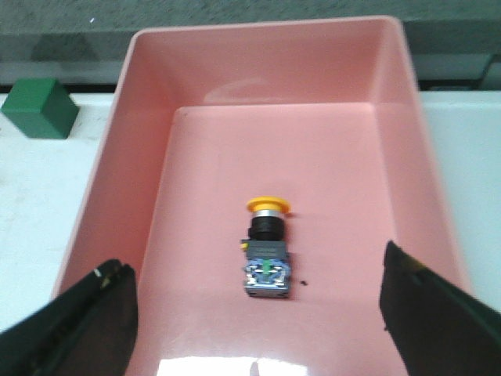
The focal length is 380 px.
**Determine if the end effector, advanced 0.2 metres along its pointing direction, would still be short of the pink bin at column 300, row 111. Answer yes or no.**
yes

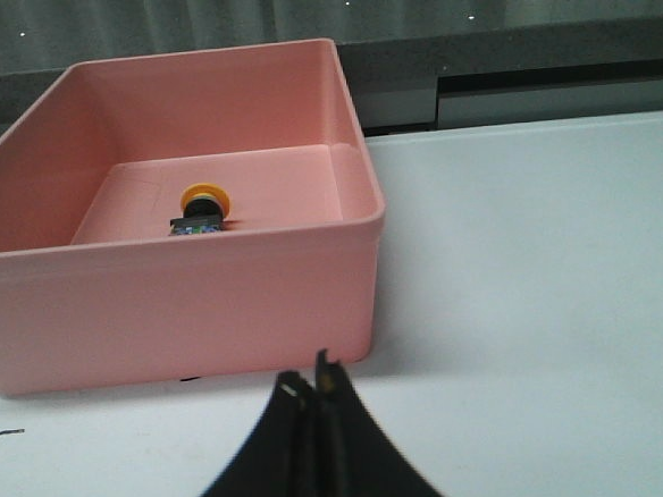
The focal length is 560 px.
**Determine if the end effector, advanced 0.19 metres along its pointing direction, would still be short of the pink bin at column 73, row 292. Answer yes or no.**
no

